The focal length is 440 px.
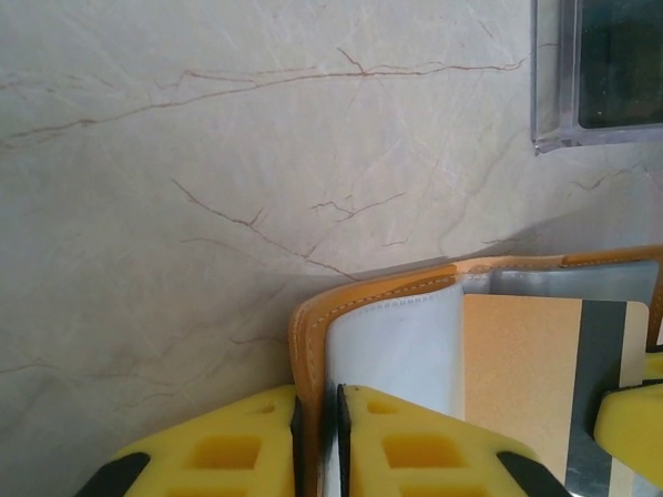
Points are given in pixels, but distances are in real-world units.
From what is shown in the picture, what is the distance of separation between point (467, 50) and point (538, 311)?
70 millimetres

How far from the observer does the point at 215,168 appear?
0.07 m

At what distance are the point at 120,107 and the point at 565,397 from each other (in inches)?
5.08

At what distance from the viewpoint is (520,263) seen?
0.13 m

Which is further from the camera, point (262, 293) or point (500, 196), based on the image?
point (500, 196)

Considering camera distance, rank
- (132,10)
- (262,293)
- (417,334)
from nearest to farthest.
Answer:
(132,10)
(262,293)
(417,334)

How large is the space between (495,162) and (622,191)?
100 millimetres

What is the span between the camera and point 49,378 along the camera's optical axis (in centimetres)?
6.3

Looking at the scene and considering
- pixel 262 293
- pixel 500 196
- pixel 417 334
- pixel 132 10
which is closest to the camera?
pixel 132 10

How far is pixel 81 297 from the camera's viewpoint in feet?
0.21

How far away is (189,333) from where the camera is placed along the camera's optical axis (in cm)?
7.5

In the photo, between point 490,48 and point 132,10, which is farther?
point 490,48

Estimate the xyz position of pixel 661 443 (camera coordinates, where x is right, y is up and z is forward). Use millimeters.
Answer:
(84, -50, 114)

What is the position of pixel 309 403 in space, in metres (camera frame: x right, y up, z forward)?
(-0.004, -0.030, 0.086)

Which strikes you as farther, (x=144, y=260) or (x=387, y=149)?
(x=387, y=149)

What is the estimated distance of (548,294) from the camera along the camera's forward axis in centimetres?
13.2

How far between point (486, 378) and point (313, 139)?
0.267ft

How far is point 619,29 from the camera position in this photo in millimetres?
119

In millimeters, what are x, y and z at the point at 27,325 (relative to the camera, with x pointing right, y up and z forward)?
(-43, -11, 60)

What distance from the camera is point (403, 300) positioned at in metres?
0.10

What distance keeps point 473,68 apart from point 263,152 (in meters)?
0.07

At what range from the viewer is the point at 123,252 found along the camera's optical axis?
0.217ft

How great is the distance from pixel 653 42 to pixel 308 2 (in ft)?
0.32
